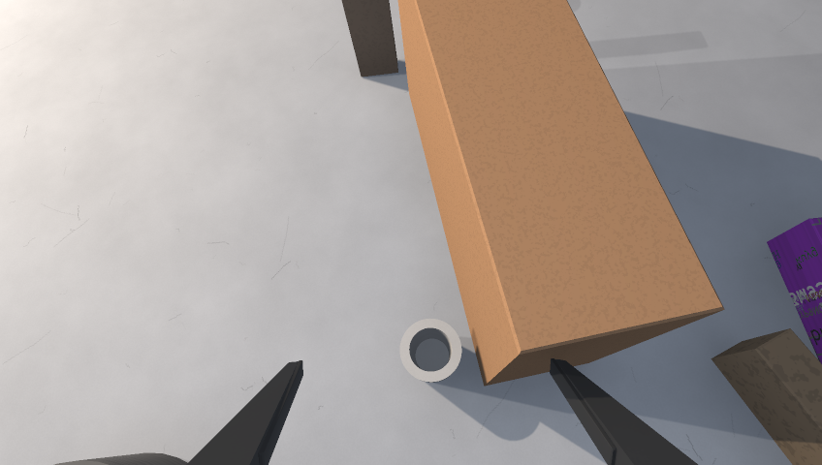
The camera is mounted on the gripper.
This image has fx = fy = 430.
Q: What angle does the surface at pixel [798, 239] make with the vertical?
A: 0°
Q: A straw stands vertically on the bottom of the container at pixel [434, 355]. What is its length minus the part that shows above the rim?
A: 23 mm
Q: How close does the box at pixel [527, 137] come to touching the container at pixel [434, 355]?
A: 9 mm
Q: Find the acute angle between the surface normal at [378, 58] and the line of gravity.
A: 90°
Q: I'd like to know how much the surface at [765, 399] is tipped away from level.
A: 90°
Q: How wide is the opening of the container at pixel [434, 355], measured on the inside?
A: 21 mm
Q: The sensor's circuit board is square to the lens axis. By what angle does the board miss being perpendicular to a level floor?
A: 66°
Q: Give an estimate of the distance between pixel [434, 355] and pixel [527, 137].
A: 137 mm
